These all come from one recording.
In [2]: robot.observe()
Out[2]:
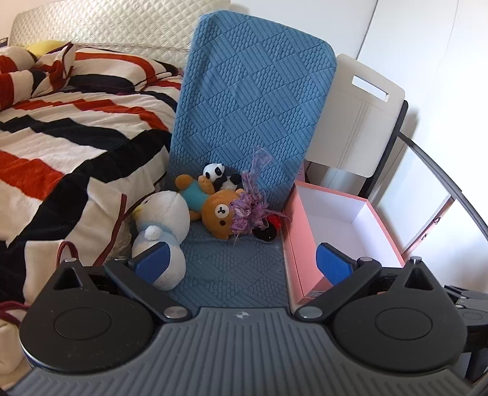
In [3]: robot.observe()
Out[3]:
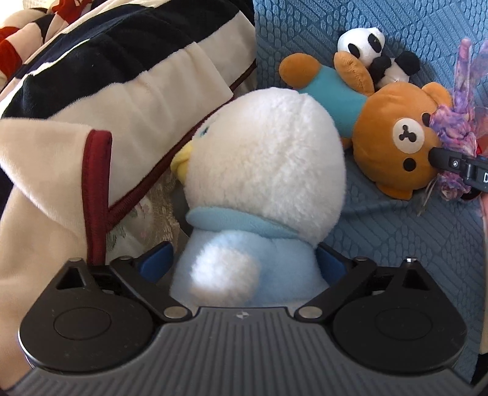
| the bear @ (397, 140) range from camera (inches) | 7.1 |
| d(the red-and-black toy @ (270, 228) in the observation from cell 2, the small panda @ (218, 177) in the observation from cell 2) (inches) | 7.8 |
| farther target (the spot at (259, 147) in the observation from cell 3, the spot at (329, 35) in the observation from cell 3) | spot at (329, 35) in the observation from cell 3 |
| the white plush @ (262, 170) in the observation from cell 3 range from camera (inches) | 4.4 |
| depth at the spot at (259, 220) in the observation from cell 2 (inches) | 22.2 |
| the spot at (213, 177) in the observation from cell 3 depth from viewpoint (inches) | 4.8 |
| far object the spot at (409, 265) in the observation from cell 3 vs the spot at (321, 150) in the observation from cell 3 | spot at (321, 150) in the observation from cell 3 |
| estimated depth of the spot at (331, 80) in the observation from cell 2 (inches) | 19.6 |
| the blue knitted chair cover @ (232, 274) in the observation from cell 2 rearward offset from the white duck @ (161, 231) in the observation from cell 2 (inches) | 3.9 |
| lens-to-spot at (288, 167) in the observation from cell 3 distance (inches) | 4.3 |
